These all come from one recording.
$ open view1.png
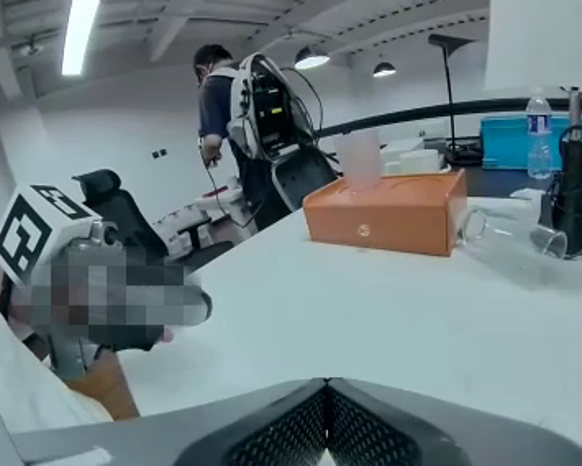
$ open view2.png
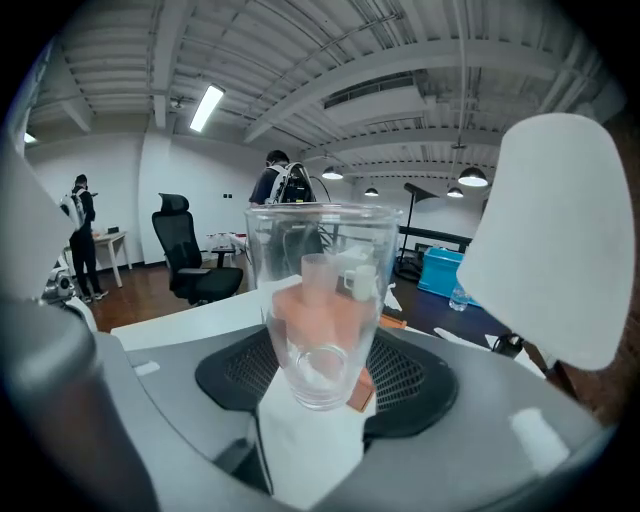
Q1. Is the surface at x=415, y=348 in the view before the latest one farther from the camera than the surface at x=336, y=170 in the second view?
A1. no

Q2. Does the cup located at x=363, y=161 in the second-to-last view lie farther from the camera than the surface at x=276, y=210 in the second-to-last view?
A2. no

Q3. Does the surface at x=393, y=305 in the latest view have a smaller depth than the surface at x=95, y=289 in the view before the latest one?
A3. no

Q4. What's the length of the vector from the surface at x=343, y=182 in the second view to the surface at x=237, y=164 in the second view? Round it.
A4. about 144 in

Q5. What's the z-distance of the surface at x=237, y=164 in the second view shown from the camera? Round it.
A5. about 121 in

